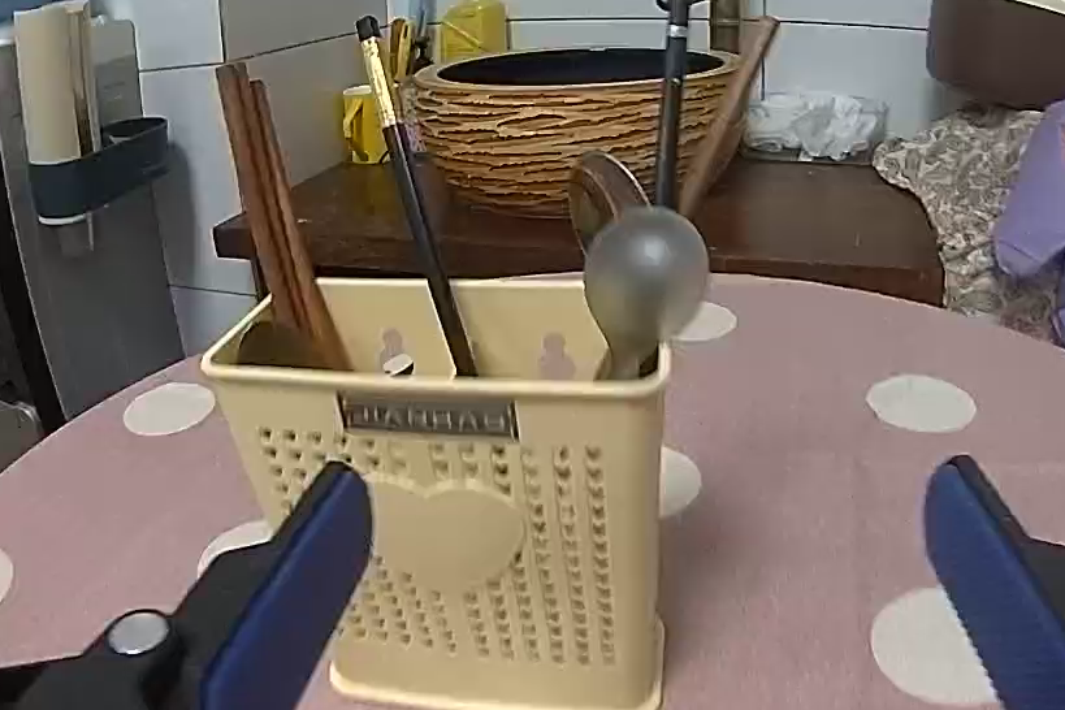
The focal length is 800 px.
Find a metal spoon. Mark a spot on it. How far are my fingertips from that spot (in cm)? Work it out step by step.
Where the fingertips would meet: at (654, 471), depth ~ 12.9 cm
Metal spoon: at (648, 265), depth ~ 22.8 cm
Forward = object depth - fingertip depth = 22.8 - 12.9 = 9.9 cm
Right of the fingertips ~ -0.1 cm
Down from the fingertips ~ -3.2 cm
Straight-line distance = sqrt(forward**2 + right**2 + down**2) = sqrt(9.9**2 + (-0.1)**2 + (-3.2)**2) = 10.4 cm
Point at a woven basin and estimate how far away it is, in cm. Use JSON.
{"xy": [511, 118], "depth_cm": 75.5}
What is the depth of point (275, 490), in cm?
22.9
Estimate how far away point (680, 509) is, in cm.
39.0
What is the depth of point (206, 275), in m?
0.946
